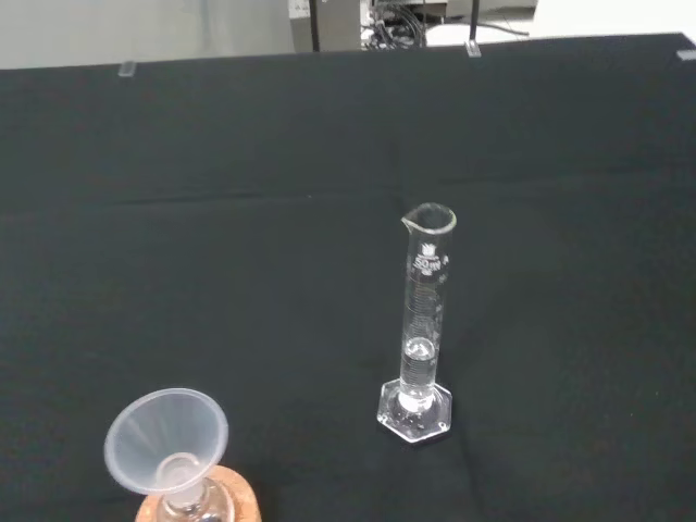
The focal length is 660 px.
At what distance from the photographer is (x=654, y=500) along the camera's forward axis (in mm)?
469

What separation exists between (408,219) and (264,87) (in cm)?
56.9

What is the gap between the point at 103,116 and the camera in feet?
2.80

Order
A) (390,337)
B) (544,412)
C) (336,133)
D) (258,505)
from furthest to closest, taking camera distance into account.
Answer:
1. (336,133)
2. (390,337)
3. (544,412)
4. (258,505)

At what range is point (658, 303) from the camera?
606 mm

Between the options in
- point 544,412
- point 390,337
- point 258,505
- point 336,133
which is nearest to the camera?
point 258,505

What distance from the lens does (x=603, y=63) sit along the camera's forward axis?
940 mm

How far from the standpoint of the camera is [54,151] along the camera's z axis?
0.80 meters

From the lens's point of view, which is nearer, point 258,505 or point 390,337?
point 258,505

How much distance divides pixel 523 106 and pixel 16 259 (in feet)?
2.03

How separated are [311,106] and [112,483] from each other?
21.40 inches

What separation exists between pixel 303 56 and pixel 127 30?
1057 mm

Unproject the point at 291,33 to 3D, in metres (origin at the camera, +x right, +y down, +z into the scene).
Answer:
(-0.177, -0.690, 2.010)

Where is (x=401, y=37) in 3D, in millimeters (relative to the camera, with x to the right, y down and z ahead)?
(192, -845, 2508)

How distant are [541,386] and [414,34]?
2196 mm

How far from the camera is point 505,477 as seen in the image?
48.3 centimetres

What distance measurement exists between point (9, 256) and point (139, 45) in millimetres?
1356

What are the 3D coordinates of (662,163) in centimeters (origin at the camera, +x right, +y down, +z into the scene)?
(35.5, -11.2, 76.3)

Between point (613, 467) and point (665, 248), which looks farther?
point (665, 248)

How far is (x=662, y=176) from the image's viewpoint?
0.75m

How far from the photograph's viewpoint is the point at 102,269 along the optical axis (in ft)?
2.13

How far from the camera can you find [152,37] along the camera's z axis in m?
1.85

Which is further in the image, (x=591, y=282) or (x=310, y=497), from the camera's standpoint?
(x=591, y=282)
